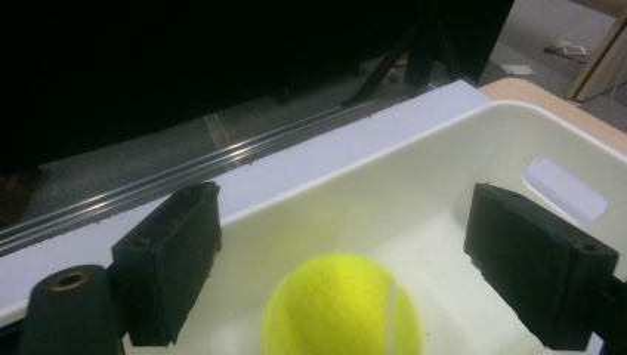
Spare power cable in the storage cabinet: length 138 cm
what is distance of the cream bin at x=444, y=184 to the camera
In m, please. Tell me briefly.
Close to 0.202 m.
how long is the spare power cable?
The spare power cable is 138 cm long.
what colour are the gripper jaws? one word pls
Black
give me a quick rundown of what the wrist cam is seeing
The gripper is open over a white or cream plastic bin with a tennis ball in it. Behind the bin there's a pale ledge, a metal strip and a large dark panel. Some floor and a bit of clutter show at the top right.
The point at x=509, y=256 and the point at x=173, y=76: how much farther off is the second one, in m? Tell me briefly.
Around 0.865 m deeper.
